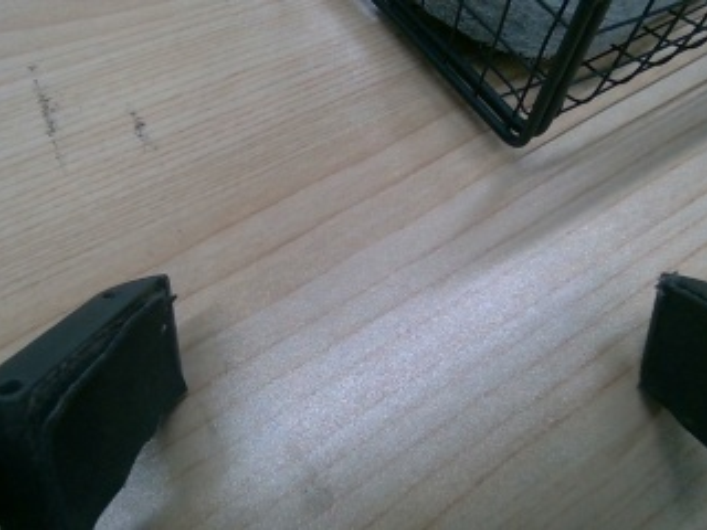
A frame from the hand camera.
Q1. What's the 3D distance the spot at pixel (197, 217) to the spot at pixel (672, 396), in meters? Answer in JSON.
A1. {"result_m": 0.102}

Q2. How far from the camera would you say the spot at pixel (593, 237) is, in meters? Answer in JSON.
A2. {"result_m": 0.110}

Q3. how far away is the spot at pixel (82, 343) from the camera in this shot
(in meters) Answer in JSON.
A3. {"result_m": 0.061}

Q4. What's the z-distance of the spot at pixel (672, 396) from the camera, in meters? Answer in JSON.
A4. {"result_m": 0.079}

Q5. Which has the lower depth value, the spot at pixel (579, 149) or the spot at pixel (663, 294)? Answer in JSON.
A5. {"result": "spot at pixel (663, 294)"}

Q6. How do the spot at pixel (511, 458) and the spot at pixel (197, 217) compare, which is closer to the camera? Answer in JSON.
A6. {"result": "spot at pixel (511, 458)"}

